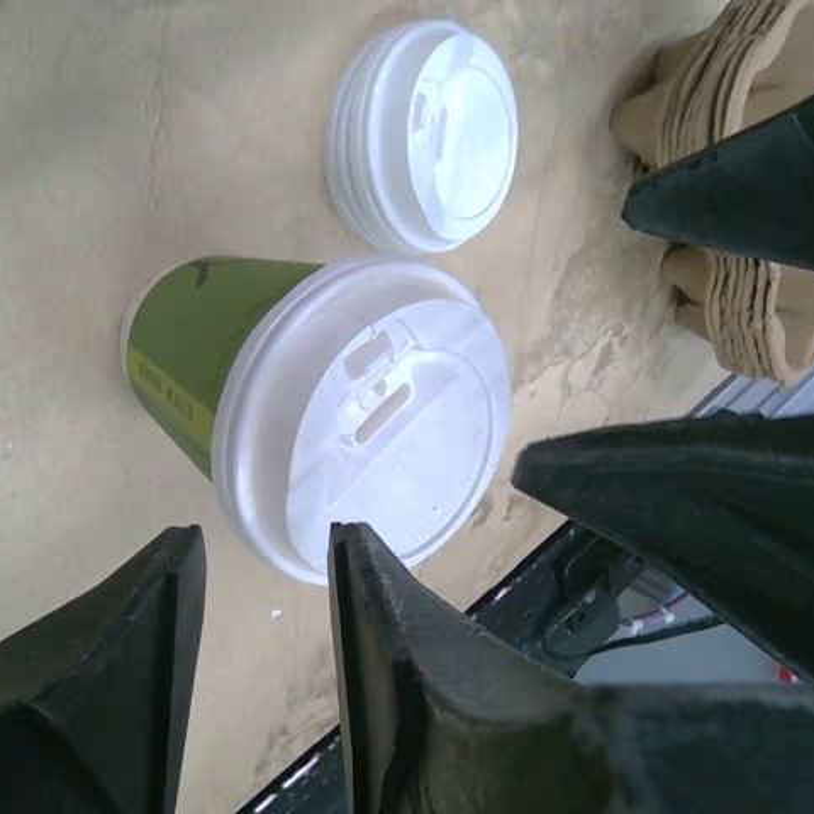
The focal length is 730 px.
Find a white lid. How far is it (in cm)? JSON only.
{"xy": [363, 414], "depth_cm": 17.3}
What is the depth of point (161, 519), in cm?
29.2
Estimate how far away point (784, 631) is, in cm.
12.9
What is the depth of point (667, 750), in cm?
3.1
